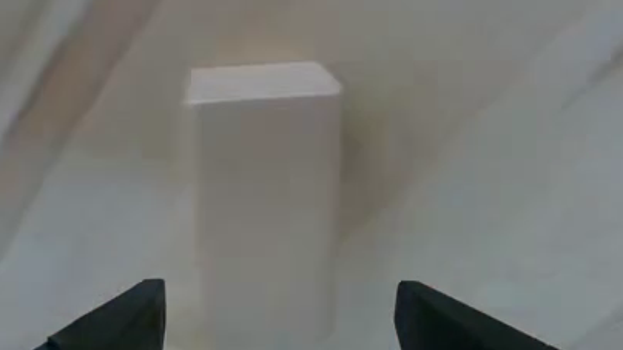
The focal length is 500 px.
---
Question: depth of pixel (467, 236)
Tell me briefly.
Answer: The camera sees pixel (467, 236) at a depth of 5.8 inches.

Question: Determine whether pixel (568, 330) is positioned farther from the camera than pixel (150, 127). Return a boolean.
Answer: true

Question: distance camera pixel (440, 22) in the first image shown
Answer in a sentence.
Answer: The z-distance from the camera to pixel (440, 22) in the first image shown is 4.8 inches.

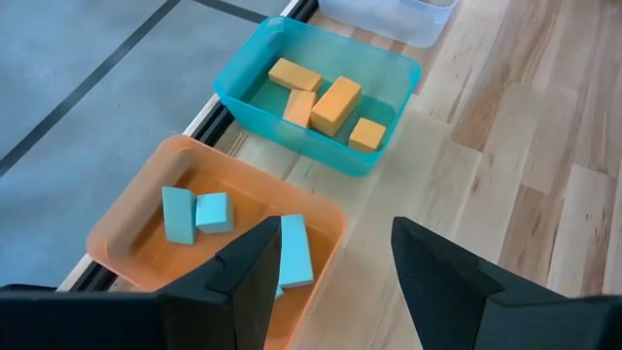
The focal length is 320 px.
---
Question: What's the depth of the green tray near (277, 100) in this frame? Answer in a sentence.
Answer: The range from the camera to the green tray near (277, 100) is 15.1 inches.

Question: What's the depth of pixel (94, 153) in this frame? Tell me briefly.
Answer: The camera sees pixel (94, 153) at a depth of 54.8 inches.

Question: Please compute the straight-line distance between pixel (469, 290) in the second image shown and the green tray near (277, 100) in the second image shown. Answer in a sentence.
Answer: distance from pixel (469, 290) in the second image shown to the green tray near (277, 100) in the second image shown is roughly 13.7 inches

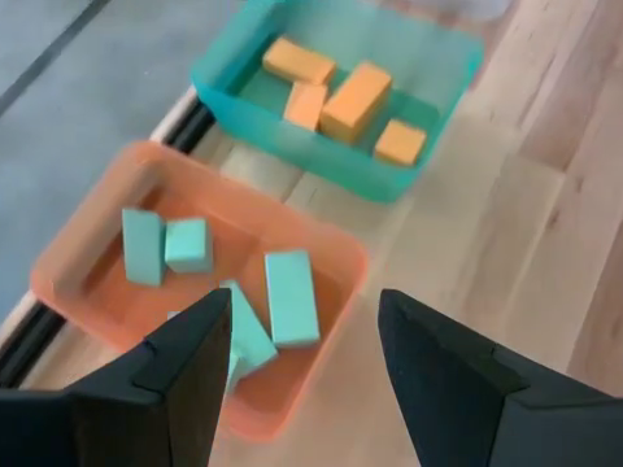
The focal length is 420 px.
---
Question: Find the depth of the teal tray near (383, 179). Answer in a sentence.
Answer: From the viewpoint of this photo, the teal tray near (383, 179) is 11.5 inches away.

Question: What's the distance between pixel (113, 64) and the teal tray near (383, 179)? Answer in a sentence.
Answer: The vector from pixel (113, 64) to the teal tray near (383, 179) has a length of 59.8 inches.

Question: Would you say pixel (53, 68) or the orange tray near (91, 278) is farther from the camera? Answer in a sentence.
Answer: Between pixel (53, 68) and the orange tray near (91, 278), the more distant from the lens is pixel (53, 68).

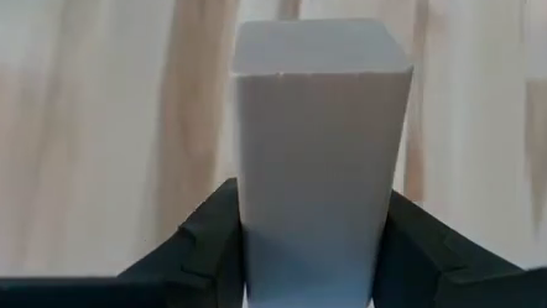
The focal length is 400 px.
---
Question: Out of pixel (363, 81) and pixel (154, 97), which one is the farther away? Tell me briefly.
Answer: For pixel (363, 81) versus pixel (154, 97), the deeper object is pixel (154, 97).

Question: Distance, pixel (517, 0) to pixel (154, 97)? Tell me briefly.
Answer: Between pixel (517, 0) and pixel (154, 97), the distance is 11.2 inches.

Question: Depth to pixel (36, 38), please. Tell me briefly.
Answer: The camera is separated from pixel (36, 38) by 10.0 inches.

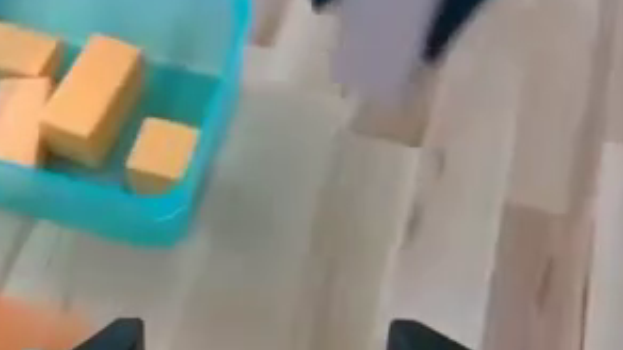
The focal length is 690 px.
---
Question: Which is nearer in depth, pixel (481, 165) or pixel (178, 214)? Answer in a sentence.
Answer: Comparing pixel (481, 165) with pixel (178, 214), the nearer to the camera is pixel (178, 214).

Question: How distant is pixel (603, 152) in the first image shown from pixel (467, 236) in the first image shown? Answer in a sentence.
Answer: Between pixel (467, 236) in the first image shown and pixel (603, 152) in the first image shown, the distance is 1.6 inches.

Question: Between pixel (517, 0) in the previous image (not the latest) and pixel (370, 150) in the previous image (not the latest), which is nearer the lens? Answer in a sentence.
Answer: Looking at pixel (370, 150) in the previous image (not the latest) and pixel (517, 0) in the previous image (not the latest), what sits nearer the lens is pixel (370, 150) in the previous image (not the latest).

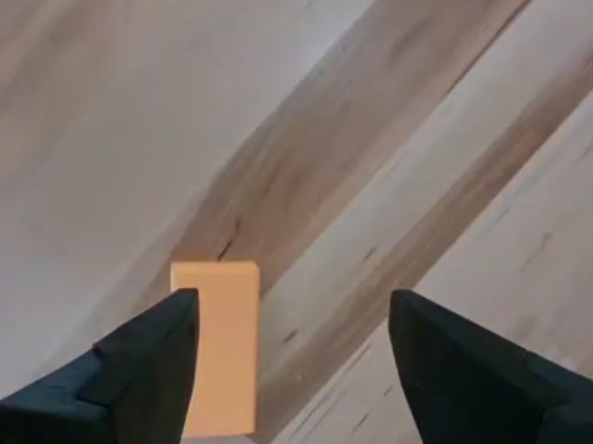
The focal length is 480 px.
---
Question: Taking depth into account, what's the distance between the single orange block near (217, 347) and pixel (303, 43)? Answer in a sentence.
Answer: A string stretched from the single orange block near (217, 347) to pixel (303, 43) would measure 4.3 inches.

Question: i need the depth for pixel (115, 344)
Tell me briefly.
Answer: The z-distance from the camera to pixel (115, 344) is 2.9 inches.

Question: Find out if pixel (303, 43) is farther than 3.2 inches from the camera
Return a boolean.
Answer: true

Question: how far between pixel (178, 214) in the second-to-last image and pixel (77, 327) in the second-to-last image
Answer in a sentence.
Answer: Going straight from pixel (178, 214) in the second-to-last image to pixel (77, 327) in the second-to-last image covers 2.7 inches.

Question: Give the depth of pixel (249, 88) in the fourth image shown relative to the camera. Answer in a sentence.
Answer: In camera coordinates, pixel (249, 88) in the fourth image shown has a depth of 2.5 inches.

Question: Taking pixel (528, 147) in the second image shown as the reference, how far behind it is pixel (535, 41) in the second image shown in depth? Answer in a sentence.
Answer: The distance from the camera to pixel (535, 41) in the second image shown exceeds that to pixel (528, 147) in the second image shown by 2.6 inches.

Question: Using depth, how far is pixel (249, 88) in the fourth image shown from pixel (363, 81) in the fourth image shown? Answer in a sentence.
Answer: In the real scene, pixel (249, 88) in the fourth image shown and pixel (363, 81) in the fourth image shown are separated by 0.7 inches, point to point.

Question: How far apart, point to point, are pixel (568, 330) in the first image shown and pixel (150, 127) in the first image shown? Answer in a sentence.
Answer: The distance of pixel (568, 330) in the first image shown from pixel (150, 127) in the first image shown is about 5.8 inches.

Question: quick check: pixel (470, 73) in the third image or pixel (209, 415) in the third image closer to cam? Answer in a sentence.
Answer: Of pixel (470, 73) in the third image and pixel (209, 415) in the third image, nearest the camera position is pixel (209, 415) in the third image.

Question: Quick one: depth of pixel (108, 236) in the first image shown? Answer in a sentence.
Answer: The scene depth at pixel (108, 236) in the first image shown is 5.1 inches.

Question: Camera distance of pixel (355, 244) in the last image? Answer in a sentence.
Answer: Pixel (355, 244) in the last image is at a depth of 7.2 inches.

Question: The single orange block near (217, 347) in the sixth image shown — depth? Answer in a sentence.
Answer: From the lens, the single orange block near (217, 347) in the sixth image shown is about 6.3 inches away.

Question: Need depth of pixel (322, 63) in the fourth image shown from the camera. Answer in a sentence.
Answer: The range from the camera to pixel (322, 63) in the fourth image shown is 2.5 inches.

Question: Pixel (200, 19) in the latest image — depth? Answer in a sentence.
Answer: The camera sees pixel (200, 19) in the latest image at a depth of 6.2 inches.

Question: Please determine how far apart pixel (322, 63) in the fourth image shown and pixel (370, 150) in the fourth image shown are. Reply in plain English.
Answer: Straight-line distance, pixel (322, 63) in the fourth image shown to pixel (370, 150) in the fourth image shown: 0.7 inches.

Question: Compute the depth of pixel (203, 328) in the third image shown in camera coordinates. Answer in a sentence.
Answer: In camera coordinates, pixel (203, 328) in the third image shown has a depth of 3.1 inches.

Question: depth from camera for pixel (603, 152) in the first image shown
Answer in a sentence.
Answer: Pixel (603, 152) in the first image shown sits 5.7 inches from the camera.

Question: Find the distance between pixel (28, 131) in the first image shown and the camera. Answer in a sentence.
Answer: The distance between the lens and pixel (28, 131) in the first image shown is 4.5 inches.

